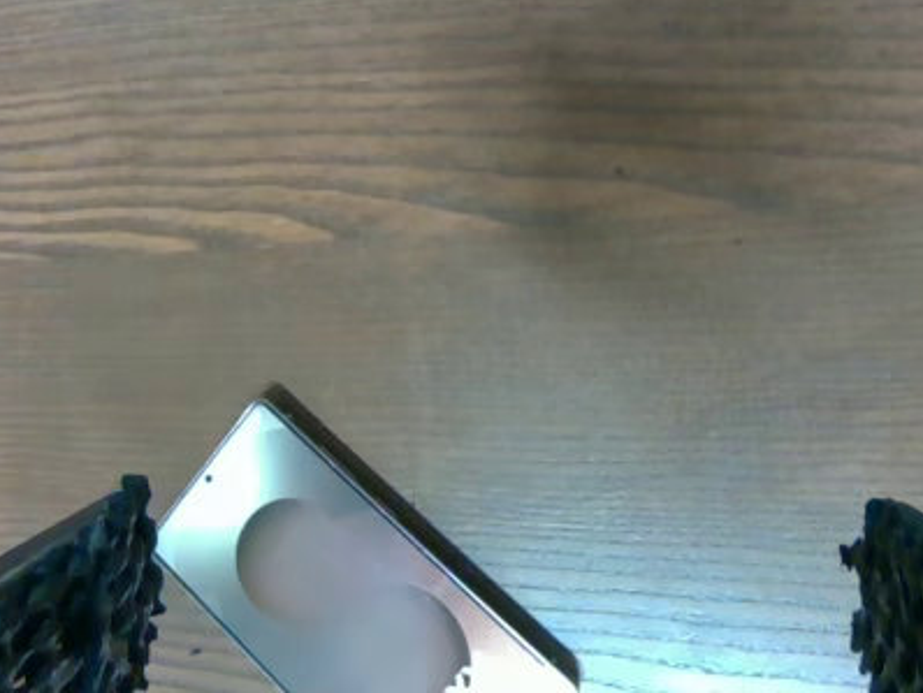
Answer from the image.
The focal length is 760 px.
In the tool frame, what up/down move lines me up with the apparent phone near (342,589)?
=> 15.6 centimeters down
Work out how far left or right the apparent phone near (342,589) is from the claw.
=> 6.8 centimeters left
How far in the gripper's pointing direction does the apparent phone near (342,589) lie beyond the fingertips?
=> 13.0 centimeters
